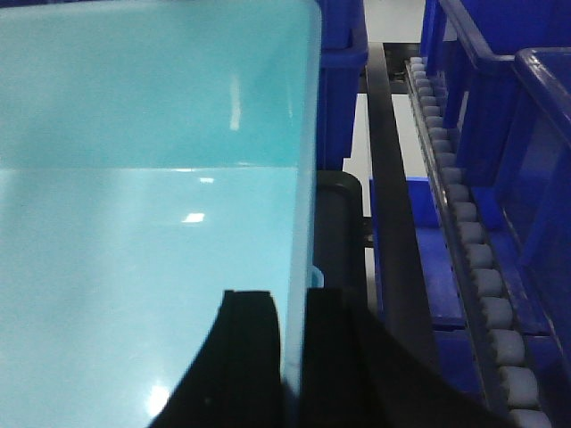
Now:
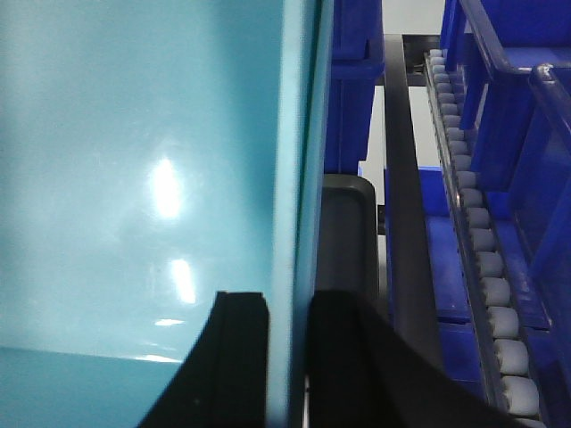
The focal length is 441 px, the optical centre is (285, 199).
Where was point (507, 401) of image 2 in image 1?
[504, 393]
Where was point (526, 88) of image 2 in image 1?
[510, 76]
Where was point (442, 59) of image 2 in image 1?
[423, 65]
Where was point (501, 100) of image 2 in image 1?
[485, 91]
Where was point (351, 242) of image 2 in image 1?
[338, 236]
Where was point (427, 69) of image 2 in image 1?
[408, 75]
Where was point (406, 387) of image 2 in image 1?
on the gripper
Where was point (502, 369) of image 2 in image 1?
[498, 360]
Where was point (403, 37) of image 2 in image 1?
[384, 45]
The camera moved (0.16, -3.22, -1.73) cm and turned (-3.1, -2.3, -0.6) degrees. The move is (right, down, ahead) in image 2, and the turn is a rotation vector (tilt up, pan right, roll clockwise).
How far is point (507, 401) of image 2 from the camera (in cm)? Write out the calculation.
In image 1: (504, 393)
Lens distortion: small
Corrected for the turn = (504, 393) rotated by (3.1, 2.3, 0.6) degrees = (519, 371)
Disparity in y = 371 - 401 = -30 px
Pixels from centre = 371 - 199 = 172 px
Depth = (focal length * move down - pixels from centre * move ahead) / disparity = (441 * (-3.22) - 172 * (-1.73)) / (-30) = (-1420.02 - (-297.56)) / (-30) = -1122.46 / (-30) = 37.4 cm
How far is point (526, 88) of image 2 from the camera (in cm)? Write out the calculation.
In image 1: (510, 76)
Lens distortion: small
Corrected for the turn = (510, 76) rotated by (3.1, 2.3, 0.6) degrees = (538, 49)
Disparity in y = 49 - 88 = -39 px
Pixels from centre = 49 - 199 = -150 px
Depth = (focal length * move down - pixels from centre * move ahead) / disparity = (441 * (-3.22) - (-150) * (-1.73)) / (-39) = (-1420.02 - 259.5) / (-39) = -1679.52 / (-39) = 43.1 cm
